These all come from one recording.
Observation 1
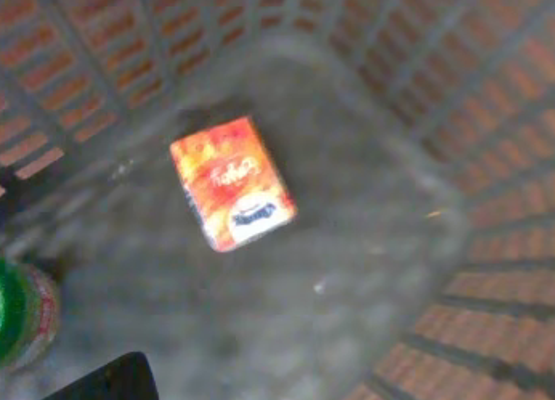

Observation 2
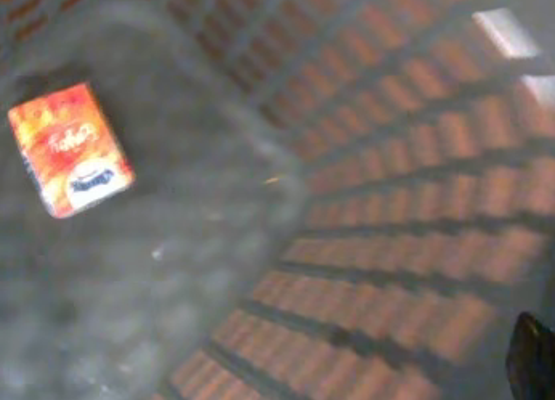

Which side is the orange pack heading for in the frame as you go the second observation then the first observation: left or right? Right.
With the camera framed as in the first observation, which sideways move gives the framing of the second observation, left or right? Right.
